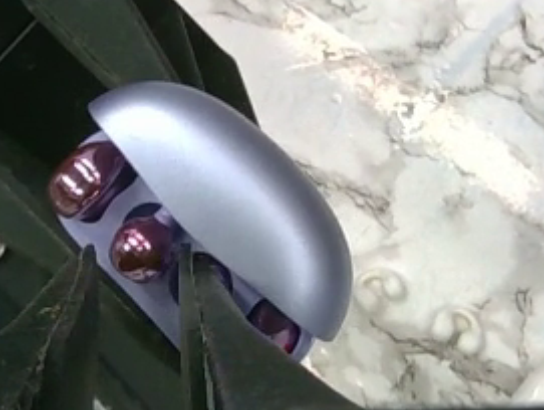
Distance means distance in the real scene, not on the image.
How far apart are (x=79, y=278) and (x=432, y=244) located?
1.125 ft

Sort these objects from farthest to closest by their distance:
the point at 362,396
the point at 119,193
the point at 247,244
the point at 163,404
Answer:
the point at 163,404
the point at 362,396
the point at 119,193
the point at 247,244

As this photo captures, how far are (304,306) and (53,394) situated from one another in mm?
49

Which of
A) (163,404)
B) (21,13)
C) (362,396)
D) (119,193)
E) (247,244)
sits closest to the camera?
(247,244)

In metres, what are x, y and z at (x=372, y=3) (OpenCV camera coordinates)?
(0.060, -0.123, 0.484)

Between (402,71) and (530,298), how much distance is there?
14.5 centimetres

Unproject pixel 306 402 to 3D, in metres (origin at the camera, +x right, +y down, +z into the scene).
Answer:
(0.003, 0.020, 0.083)

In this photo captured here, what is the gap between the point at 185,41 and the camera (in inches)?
7.19

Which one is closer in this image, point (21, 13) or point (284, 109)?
point (21, 13)

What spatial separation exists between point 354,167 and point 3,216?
328 mm

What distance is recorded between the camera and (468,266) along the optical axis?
445 mm

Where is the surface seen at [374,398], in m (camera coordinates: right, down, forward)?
(0.055, 0.106, 0.449)

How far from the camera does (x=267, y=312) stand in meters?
0.14

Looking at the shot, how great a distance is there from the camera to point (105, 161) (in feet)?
0.50

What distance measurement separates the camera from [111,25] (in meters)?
0.16

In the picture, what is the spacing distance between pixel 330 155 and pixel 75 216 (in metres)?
0.33

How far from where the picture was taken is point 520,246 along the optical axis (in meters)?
0.44

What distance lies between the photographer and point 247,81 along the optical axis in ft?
1.65

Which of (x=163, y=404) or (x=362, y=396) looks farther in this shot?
(x=163, y=404)

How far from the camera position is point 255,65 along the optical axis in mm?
502

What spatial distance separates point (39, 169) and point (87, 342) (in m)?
0.06

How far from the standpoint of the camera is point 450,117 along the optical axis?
18.10 inches

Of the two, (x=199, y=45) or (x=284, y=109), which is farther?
(x=284, y=109)
